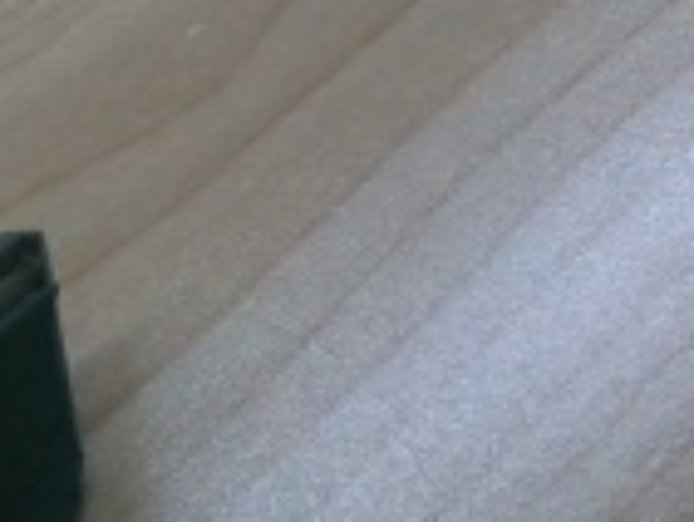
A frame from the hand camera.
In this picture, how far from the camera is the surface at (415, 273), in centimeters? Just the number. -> 10.5
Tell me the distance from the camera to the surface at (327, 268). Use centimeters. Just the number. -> 10.7
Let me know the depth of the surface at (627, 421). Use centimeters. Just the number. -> 9.6
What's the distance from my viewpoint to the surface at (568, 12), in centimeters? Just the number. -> 11.6
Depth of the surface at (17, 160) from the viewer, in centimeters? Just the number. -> 11.6
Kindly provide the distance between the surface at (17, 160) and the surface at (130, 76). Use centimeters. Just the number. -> 1.4
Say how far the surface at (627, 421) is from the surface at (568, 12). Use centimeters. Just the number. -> 4.7
